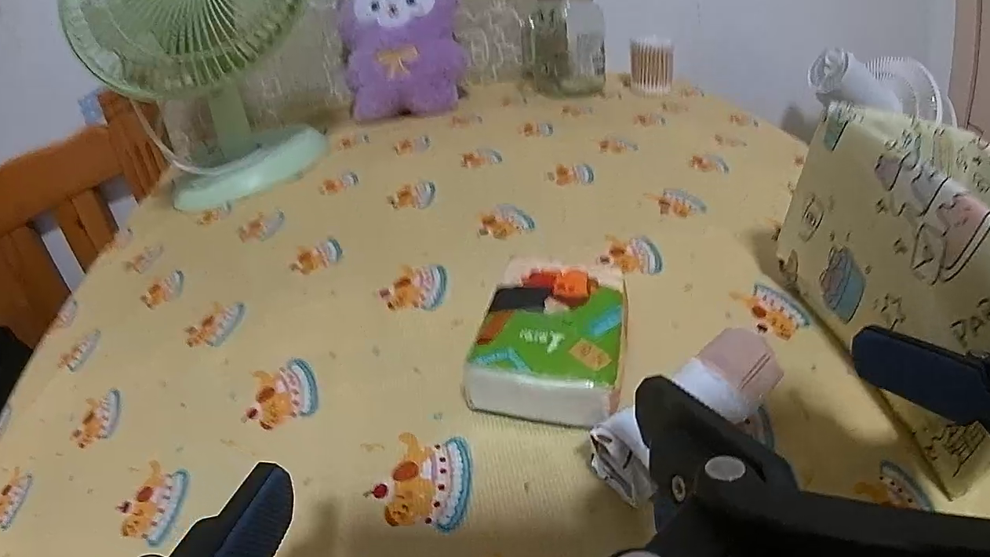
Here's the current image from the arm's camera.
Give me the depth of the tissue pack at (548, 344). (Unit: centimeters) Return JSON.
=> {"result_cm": 16.9}
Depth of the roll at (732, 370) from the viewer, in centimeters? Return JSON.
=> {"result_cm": 16.4}
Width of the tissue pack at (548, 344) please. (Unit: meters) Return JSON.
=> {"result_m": 0.053}
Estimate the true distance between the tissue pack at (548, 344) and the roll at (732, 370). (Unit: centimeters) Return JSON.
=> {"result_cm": 7.2}
